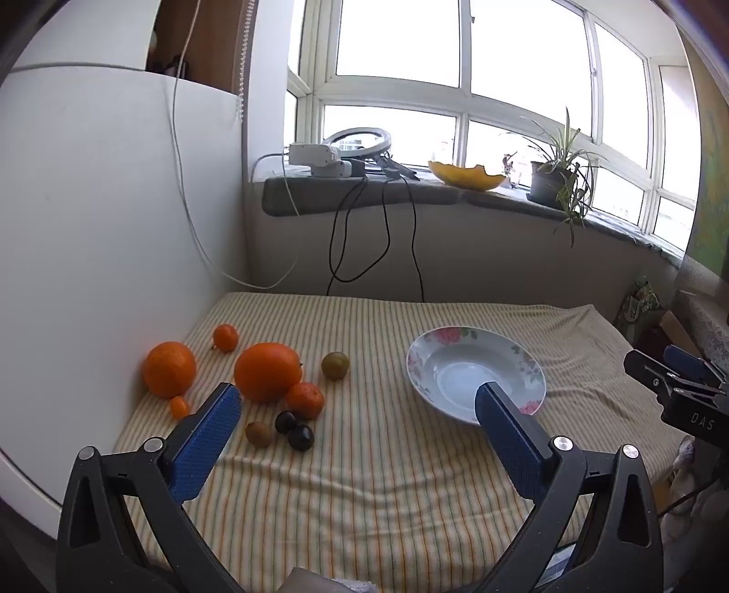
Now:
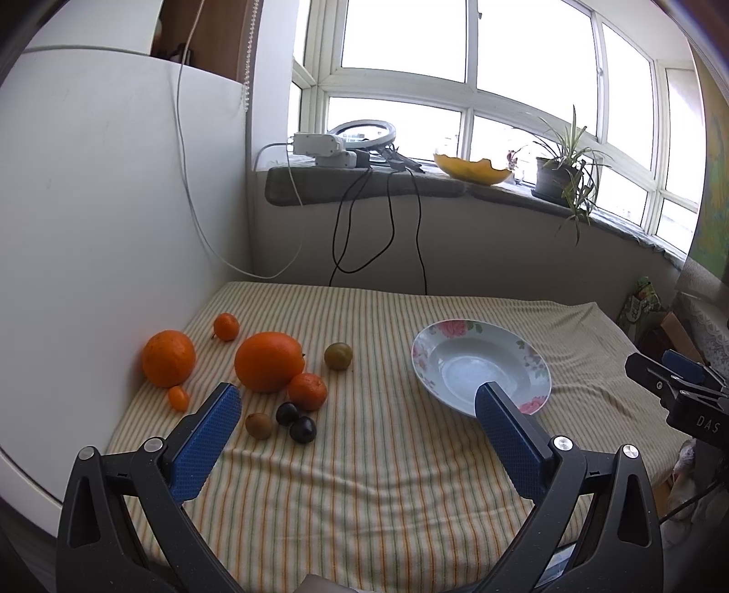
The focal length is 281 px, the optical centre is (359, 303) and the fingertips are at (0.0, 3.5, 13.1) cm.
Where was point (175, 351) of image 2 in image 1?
[176, 362]
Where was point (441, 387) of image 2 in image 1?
[436, 394]
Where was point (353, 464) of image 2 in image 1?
[350, 470]
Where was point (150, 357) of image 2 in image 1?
[152, 368]
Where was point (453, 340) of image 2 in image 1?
[448, 346]
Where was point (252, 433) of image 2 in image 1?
[252, 440]
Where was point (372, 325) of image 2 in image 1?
[369, 334]
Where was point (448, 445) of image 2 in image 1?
[443, 451]
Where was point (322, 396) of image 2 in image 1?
[320, 405]
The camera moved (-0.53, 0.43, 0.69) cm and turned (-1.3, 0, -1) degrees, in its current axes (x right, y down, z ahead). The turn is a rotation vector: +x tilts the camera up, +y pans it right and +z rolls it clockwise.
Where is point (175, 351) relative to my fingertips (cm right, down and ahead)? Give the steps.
Match in image 1: (176, 362)
Lens distortion: too large to triangulate
Depth: about 25.8 cm
Right of the camera: about -20.2 cm
Down from the camera: about 5.4 cm
Offset = (right, down, depth) - fingertips = (-20.2, 5.4, 25.8) - (0.0, 3.5, 13.1) = (-20.2, 1.9, 12.7) cm
Would closing now pinch that exact spot? no
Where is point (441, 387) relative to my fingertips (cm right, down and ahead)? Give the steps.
Match in image 1: (436, 394)
Lens distortion: small
Corrected for the turn = (436, 394) rotated by (1.3, 0, 1) degrees = (434, 388)
Shift in x = 434 - 441 = -7 px, too small to triangulate
Depth: about 28.3 cm
Right of the camera: about 8.8 cm
Down from the camera: about 9.1 cm
Offset = (right, down, depth) - fingertips = (8.8, 9.1, 28.3) - (0.0, 3.5, 13.1) = (8.8, 5.6, 15.2) cm
Would closing now pinch that exact spot? no
